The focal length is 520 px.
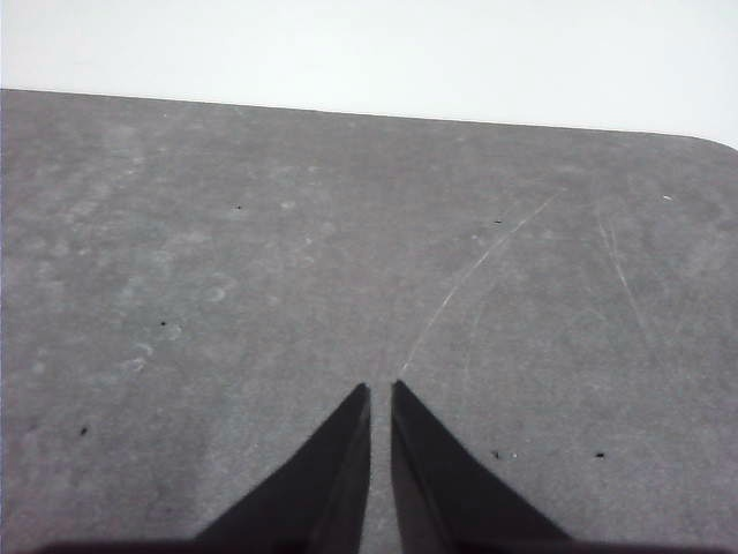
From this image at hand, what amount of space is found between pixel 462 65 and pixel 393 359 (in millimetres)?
473

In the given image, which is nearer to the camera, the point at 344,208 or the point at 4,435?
the point at 4,435

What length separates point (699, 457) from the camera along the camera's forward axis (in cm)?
26.1

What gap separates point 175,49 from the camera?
633 millimetres

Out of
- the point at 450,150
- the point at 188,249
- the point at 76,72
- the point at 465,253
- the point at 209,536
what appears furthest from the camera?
the point at 76,72

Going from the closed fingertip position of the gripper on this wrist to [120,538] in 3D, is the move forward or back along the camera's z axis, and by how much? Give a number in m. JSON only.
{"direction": "forward", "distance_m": 0.082}

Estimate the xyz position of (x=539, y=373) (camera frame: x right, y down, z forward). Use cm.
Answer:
(9.4, 5.7, 30.3)

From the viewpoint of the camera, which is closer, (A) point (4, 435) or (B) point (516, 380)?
(A) point (4, 435)

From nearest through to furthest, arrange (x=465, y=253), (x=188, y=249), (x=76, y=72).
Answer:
(x=188, y=249)
(x=465, y=253)
(x=76, y=72)

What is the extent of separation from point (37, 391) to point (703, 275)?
458mm

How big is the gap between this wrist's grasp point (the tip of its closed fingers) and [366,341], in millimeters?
192

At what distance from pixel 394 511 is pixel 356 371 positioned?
0.281ft

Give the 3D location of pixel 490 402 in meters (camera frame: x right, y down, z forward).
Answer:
(0.061, 0.068, 0.281)

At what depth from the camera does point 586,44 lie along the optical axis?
2.080 ft

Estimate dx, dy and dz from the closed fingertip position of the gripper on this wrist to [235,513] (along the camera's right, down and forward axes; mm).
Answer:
(-21, 3, -51)

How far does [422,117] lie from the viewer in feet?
2.250

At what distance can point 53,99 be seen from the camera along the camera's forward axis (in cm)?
63.2

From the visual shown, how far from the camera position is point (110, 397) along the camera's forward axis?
0.263 meters

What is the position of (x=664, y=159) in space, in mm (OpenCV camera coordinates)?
(347, -140, 633)

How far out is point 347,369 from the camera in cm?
29.3

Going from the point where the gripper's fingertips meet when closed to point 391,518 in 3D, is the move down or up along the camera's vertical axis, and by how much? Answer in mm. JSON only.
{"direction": "down", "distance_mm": 73}

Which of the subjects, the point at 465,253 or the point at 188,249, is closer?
the point at 188,249

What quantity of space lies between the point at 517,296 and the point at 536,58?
0.406 metres

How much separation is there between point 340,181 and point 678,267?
302 mm

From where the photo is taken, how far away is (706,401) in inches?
11.66

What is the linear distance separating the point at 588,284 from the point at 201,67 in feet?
1.727

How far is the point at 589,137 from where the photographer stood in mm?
678
